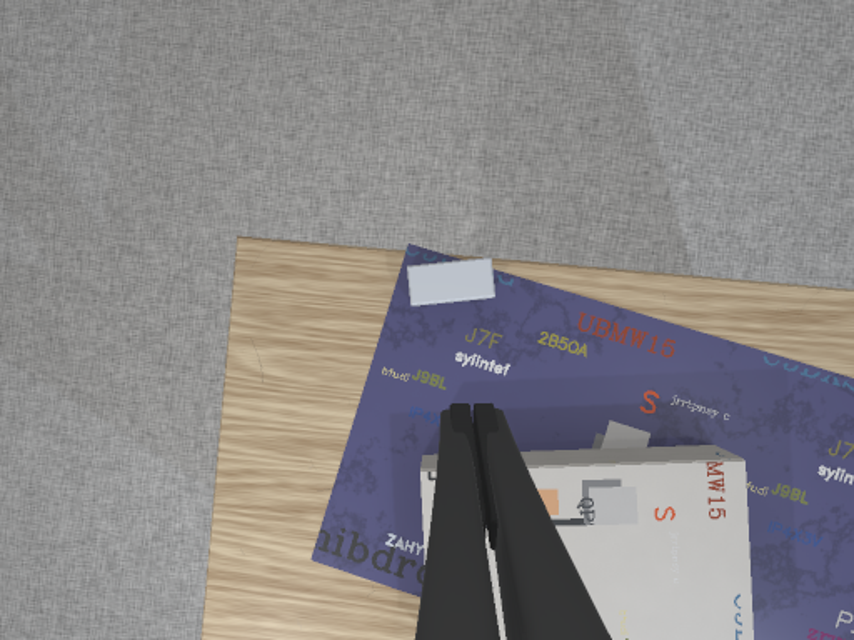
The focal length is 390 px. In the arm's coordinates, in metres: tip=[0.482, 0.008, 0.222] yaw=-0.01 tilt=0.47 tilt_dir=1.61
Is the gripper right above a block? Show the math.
Block: at (451, 282)
Where the gripper would land: (455, 359)
Gap right in the image ≈ -0.002 m
Gap up in the image ≈ 0.049 m
Image right, in the arm's axes = (cos(yaw), sin(yaw)) = (cos(-0.01), sin(-0.01)) = (1.000, -0.010)
Image up, in the arm's axes = (-sin(yaw), cos(yaw)) = (0.010, 1.000)
Move = gap right * image right + gap up * image up = -0.002 * (1.000, -0.010) + 0.049 * (0.010, 1.000) = (-0.002, 0.049) m
Goal = tip + move = (0.482, 0.008) + (-0.002, 0.049) = (0.480, 0.057) m
Length of the move = sqrt((-0.002)^2 + 0.049^2) = 0.049 m
Lined up (within 0.02 m)? 0.049 >= 0.02, so no
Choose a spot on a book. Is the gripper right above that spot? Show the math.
Book: at (646, 537)
Where the gripper would land: (455, 359)
Gap right in the image ≈ 0.107 m
Gap up in the image ≈ -0.103 m
Image right, in the arm's axes = (cos(yaw), sin(yaw)) = (cos(-0.01), sin(-0.01)) = (1.000, -0.010)
Image up, in the arm's axes = (-sin(yaw), cos(yaw)) = (0.010, 1.000)
Move = gap right * image right + gap up * image up = 0.107 * (1.000, -0.010) + (-0.103) * (0.010, 1.000) = (0.106, -0.104) m
Goal = tip + move = (0.482, 0.008) + (0.106, -0.104) = (0.588, -0.096) m
Length of the move = sqrt(0.106^2 + (-0.104)^2) = 0.148 m
Lined up (within 0.02 m)? 0.148 >= 0.02, so no
